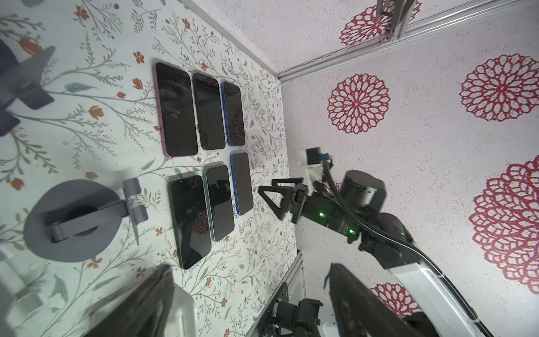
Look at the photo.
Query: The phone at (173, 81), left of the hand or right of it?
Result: left
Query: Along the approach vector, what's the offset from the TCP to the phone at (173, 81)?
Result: 29.4 centimetres
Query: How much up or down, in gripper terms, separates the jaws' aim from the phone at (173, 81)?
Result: up: 6.6 centimetres
